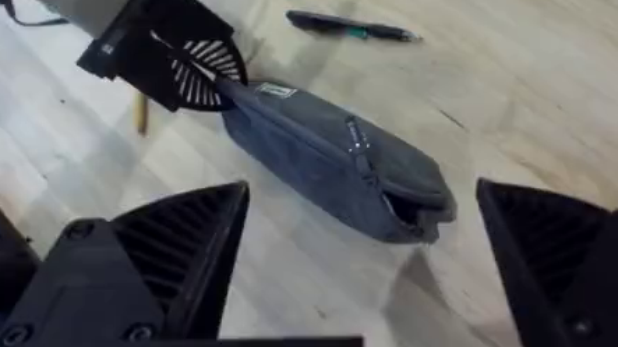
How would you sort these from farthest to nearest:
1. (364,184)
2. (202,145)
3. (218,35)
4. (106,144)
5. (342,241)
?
(106,144) > (202,145) > (342,241) > (218,35) > (364,184)

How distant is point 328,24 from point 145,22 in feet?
0.62

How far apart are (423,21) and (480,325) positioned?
0.933 ft

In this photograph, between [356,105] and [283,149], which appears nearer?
[283,149]

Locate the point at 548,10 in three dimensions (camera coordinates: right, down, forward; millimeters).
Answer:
(221, -151, 445)

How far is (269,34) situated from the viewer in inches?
21.29

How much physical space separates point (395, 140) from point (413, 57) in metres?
0.10

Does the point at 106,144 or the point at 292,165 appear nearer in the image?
the point at 292,165

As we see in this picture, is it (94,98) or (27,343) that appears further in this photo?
(94,98)

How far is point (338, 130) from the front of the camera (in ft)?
1.31

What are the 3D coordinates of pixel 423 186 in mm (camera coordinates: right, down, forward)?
(89, 10, 390)

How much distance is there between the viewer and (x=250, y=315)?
48.4 cm

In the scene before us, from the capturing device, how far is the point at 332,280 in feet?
1.52

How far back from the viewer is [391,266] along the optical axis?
1.471 ft

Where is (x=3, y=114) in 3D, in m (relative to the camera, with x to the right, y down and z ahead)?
(-0.361, -0.071, 0.640)

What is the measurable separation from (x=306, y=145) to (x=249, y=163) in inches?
5.00

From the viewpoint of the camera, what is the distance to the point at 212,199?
6.68 inches

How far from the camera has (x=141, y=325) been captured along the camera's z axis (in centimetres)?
11.8

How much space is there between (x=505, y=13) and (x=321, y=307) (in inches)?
12.63

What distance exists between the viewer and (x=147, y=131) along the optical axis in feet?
1.86

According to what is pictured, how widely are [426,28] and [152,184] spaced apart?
322mm

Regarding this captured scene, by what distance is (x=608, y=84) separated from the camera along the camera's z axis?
0.41m

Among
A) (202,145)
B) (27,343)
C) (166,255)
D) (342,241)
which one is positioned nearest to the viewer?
(27,343)
